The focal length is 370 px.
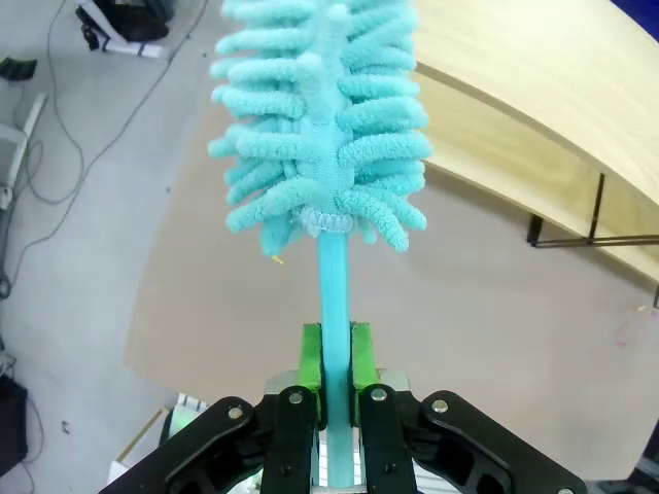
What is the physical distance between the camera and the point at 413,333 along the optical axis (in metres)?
0.573

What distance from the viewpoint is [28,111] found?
54.36 inches

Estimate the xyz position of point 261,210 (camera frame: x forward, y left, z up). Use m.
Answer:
(0.105, 0.020, 0.012)

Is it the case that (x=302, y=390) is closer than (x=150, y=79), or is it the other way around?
(x=302, y=390)

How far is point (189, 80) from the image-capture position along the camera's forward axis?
4.606 ft

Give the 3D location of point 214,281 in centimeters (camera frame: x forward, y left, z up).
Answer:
(55.6, 17.9, -4.4)

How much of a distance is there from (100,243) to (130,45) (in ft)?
3.017

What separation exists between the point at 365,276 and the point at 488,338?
0.239m

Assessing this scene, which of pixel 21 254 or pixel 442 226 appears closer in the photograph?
pixel 442 226

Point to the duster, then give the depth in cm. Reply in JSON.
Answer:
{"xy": [324, 153], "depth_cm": 10.3}

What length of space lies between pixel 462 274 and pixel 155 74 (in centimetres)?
151.9

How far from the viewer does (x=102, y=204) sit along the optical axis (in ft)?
4.595

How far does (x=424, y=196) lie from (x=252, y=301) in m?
0.312

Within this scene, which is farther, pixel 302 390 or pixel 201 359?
pixel 201 359

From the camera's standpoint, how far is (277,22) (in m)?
0.102

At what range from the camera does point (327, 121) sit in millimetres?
103

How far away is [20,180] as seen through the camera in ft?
4.533

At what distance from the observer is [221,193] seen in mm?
553
